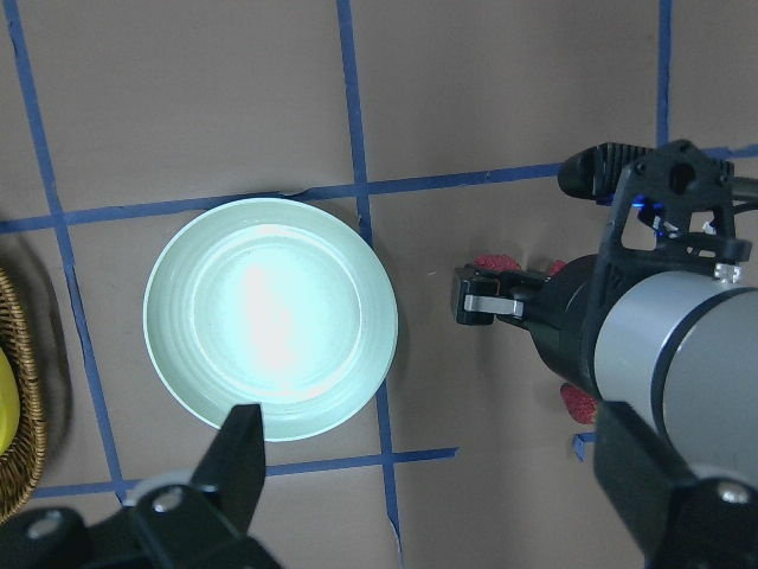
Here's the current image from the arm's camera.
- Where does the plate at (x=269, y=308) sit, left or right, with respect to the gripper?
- Left
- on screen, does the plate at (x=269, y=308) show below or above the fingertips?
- Above
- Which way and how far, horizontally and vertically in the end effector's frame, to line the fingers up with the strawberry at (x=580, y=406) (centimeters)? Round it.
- 14 cm right; 13 cm down
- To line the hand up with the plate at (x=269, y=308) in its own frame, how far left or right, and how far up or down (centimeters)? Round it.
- 12 cm left; 4 cm down
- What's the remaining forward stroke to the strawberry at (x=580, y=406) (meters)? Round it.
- 0.29 m
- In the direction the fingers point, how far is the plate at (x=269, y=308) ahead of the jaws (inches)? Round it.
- 11 in
